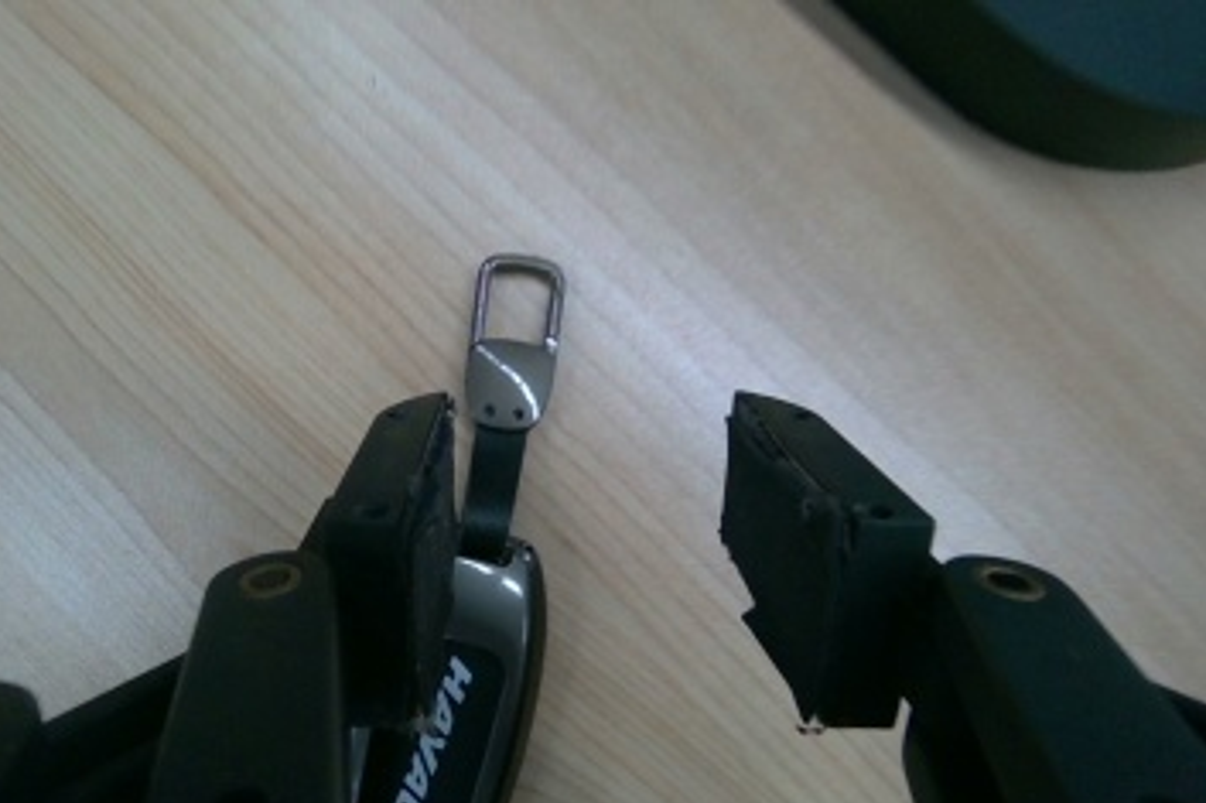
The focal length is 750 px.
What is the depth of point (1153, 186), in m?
0.192
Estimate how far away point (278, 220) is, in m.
0.184
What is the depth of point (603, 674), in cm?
17.8
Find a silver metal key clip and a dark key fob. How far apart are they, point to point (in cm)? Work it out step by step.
Silver metal key clip: pixel (510, 367), depth ≈ 17.5 cm
Dark key fob: pixel (435, 773), depth ≈ 16.3 cm
Difference across the image ≈ 9.2 cm
Depth difference = 17.5 − 16.3 = 1.2 cm
Straight-line distance = √(difference across the image² + depth difference²) = √(9.2² + 1.2²) = 9.3 cm
